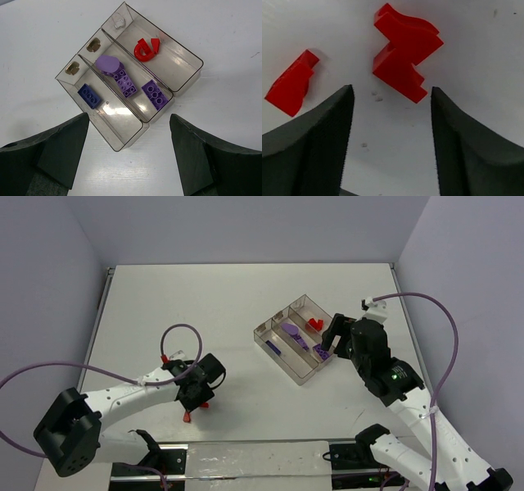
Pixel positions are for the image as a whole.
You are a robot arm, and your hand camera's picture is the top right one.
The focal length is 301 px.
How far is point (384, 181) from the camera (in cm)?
21.5
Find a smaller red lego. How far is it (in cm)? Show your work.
Position in the image: (292, 84)
Opposite edges: (278, 108), (314, 55)
Size in pixels = √((314 − 278)² + (108 − 55)²) = 64 px
Physical size ≈ 3.5 cm
Distance from the camera = focal length × physical size ÷ size in pixels = 301 × 3.5 ÷ 64 = 16.5 cm
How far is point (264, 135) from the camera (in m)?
0.09
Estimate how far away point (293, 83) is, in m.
0.16
